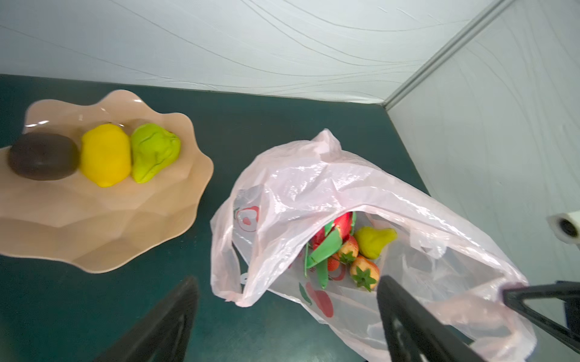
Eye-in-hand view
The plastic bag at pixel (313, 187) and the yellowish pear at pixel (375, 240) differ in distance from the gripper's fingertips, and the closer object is the plastic bag.
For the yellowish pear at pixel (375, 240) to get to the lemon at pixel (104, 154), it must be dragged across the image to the left.
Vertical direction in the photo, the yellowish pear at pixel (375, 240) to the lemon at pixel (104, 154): up.
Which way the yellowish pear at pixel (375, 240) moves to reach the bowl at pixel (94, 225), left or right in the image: left.
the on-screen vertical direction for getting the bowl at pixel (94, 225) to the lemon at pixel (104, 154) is up
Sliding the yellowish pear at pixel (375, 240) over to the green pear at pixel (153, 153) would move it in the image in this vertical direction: up.
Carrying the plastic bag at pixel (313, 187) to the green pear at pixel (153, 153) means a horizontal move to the left in the frame.
